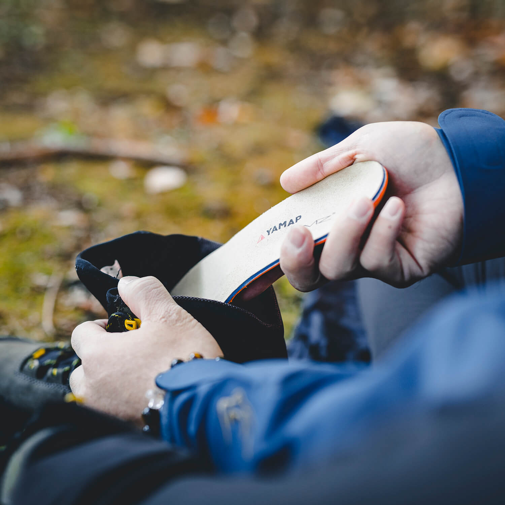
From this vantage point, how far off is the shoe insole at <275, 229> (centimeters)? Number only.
35.0
